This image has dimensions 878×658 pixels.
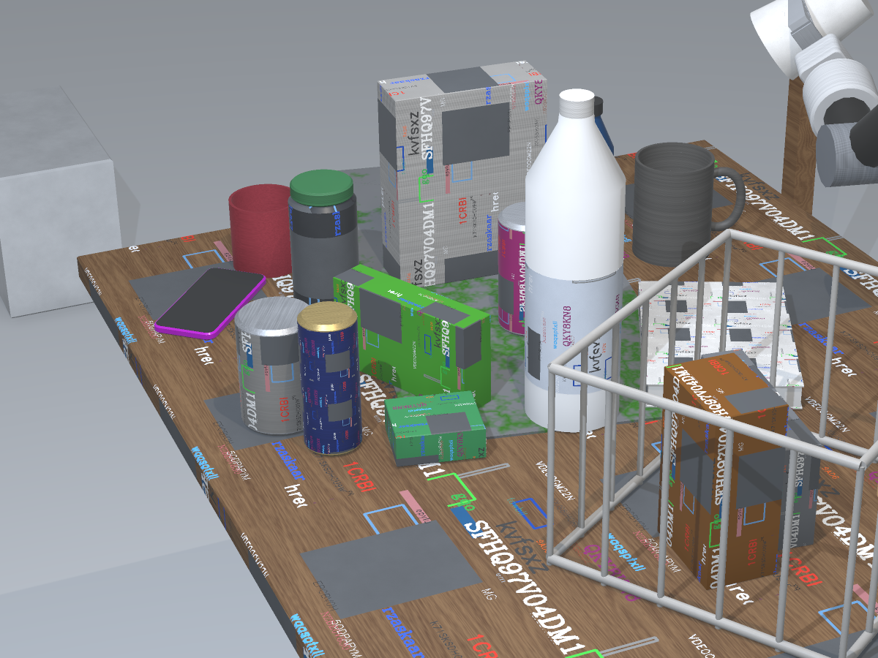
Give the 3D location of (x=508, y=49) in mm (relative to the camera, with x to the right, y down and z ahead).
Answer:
(178, -714, 5010)

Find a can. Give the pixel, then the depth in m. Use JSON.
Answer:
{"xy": [330, 378], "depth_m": 1.725}

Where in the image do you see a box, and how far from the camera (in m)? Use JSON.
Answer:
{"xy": [455, 166], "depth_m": 2.005}

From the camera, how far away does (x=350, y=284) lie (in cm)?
186.1

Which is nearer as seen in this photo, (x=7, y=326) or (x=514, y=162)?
(x=514, y=162)

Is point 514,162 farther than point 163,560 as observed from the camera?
No

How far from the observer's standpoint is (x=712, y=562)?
1565mm

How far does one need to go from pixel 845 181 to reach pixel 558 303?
0.324 meters

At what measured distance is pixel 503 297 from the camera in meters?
1.947

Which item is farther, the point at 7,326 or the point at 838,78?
the point at 7,326

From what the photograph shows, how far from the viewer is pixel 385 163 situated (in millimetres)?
2021

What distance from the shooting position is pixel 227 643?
111.66 inches

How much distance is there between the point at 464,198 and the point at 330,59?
3008 millimetres

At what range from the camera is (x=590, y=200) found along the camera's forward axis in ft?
5.528

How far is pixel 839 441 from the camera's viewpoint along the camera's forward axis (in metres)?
1.756

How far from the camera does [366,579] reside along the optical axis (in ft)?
5.246

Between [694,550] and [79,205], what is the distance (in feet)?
7.628

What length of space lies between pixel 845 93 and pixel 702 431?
0.526 m

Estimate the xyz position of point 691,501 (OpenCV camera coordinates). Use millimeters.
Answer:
(202, 138, 1574)
